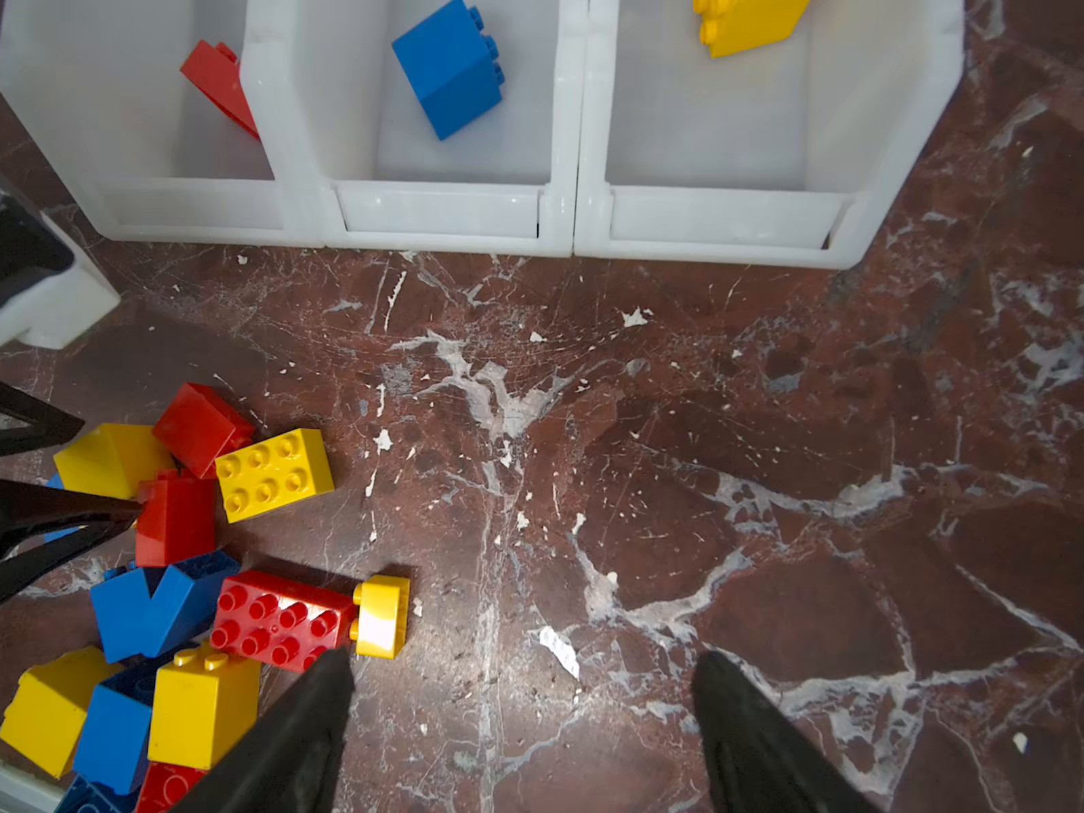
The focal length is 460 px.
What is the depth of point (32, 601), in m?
0.259
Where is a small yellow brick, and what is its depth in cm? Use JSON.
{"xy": [209, 684], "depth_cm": 21.1}
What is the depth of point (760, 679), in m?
0.214
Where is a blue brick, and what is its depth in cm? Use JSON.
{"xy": [444, 52], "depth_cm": 21.3}
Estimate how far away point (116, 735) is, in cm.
21.5
